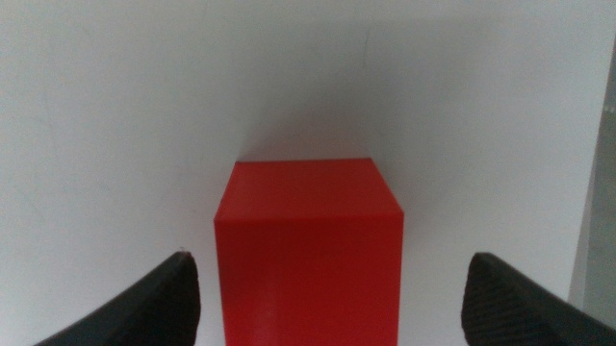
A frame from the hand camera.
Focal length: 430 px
Give me the in-plane correction for aiming the gripper at the red cube. Report lengths in cm.
Answer:
0.7 centimeters left, 1.0 centimeters up
